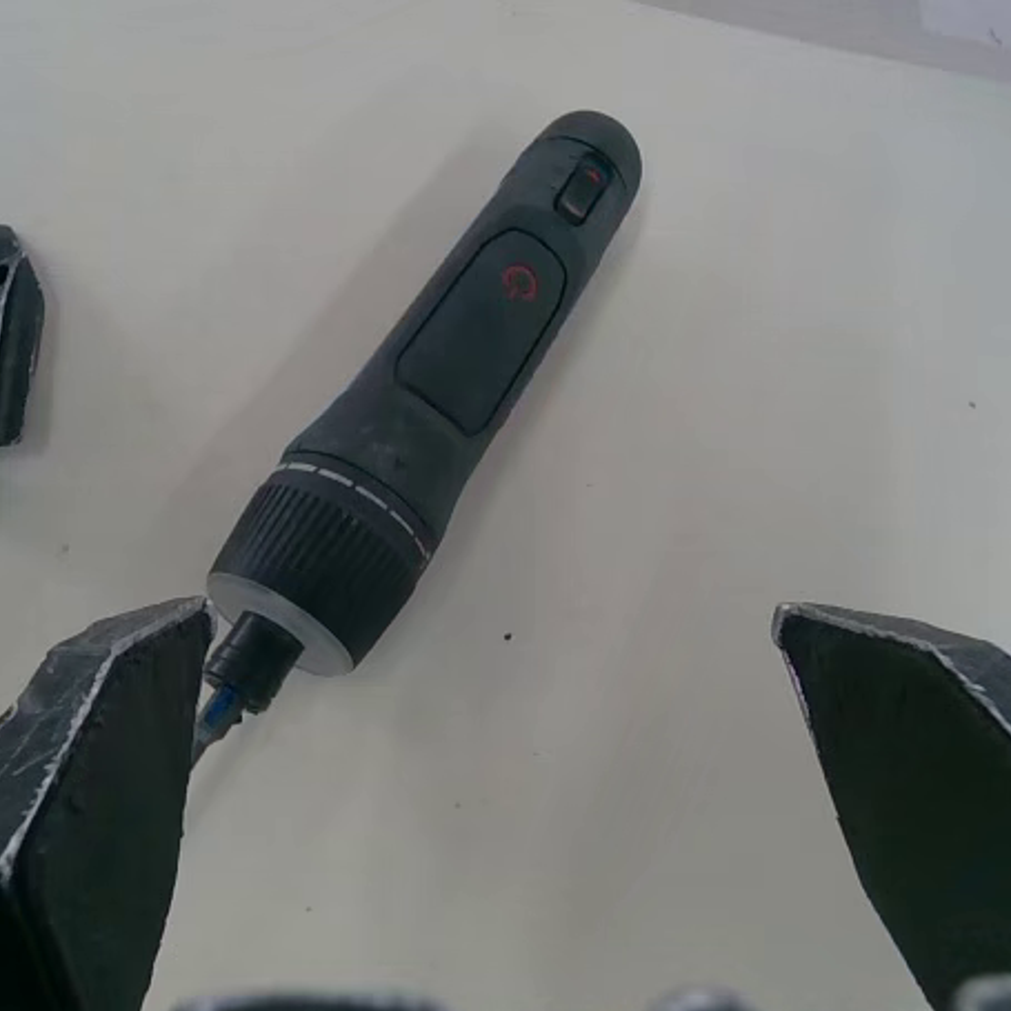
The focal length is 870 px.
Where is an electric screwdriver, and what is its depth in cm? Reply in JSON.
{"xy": [334, 543], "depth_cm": 16.2}
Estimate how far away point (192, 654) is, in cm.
9.5
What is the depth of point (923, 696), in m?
0.076
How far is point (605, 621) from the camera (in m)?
0.188
